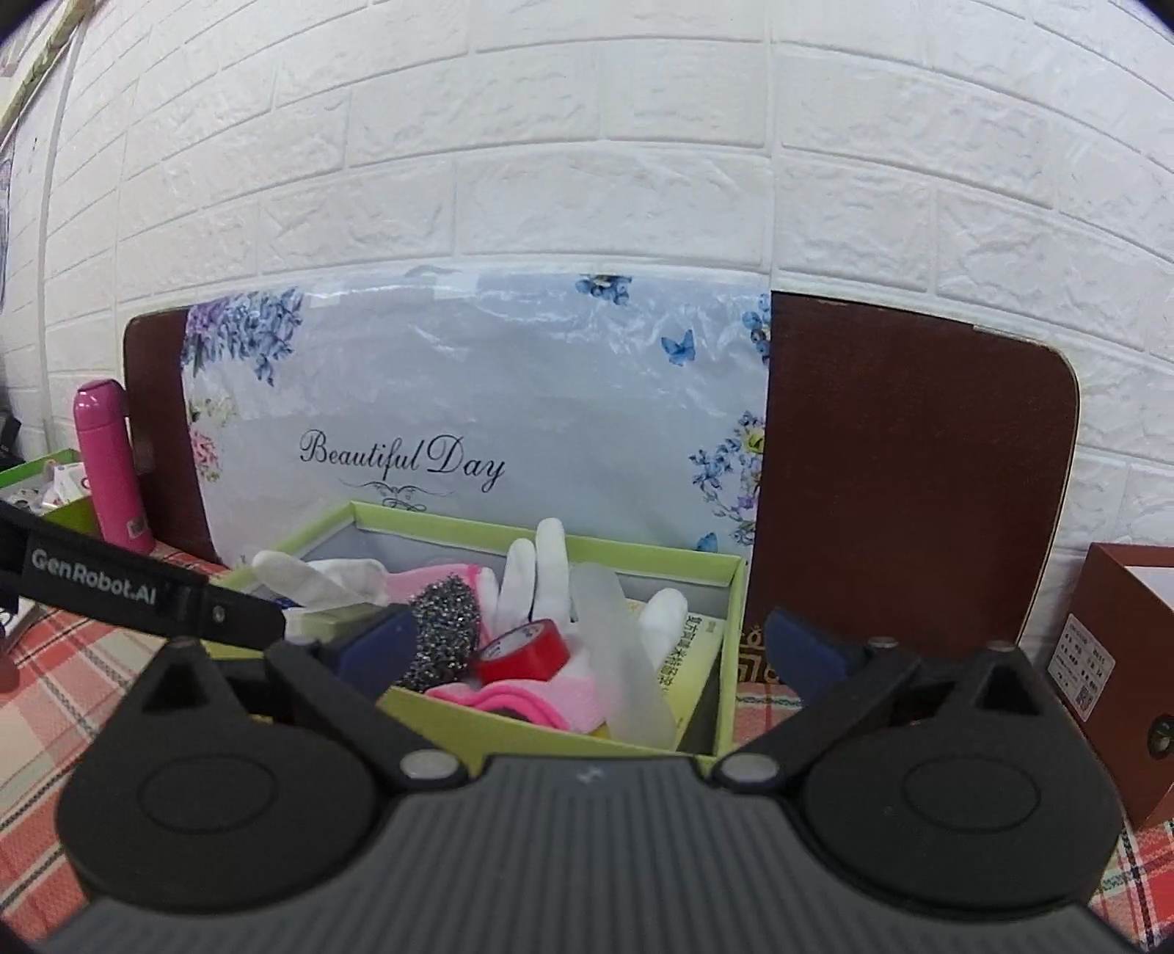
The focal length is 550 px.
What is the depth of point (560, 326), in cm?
30.2
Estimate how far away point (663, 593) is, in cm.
28.7
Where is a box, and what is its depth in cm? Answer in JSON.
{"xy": [405, 541], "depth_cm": 36.6}
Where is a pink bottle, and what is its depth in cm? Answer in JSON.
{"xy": [124, 528], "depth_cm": 42.6}
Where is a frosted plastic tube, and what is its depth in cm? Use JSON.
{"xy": [637, 713], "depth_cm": 20.7}
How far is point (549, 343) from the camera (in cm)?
30.7
